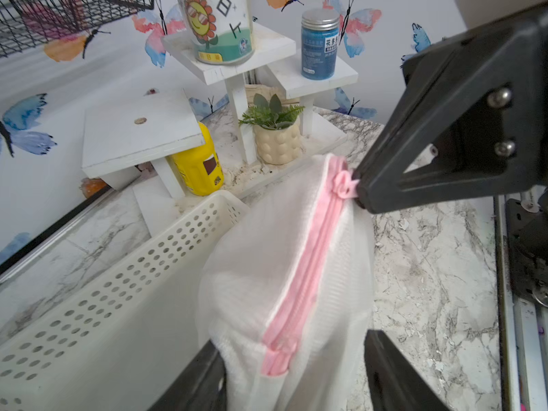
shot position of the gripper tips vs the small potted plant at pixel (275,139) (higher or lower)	lower
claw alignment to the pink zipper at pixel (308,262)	0.4 cm right; 3.3 cm up
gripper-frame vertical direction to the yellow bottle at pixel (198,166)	down
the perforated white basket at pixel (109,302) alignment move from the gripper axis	25.0 cm left; 15.2 cm down
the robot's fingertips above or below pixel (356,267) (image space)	below
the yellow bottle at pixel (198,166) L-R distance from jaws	17.2 cm left
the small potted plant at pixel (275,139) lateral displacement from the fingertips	4.5 cm left
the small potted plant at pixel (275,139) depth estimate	45.6 cm
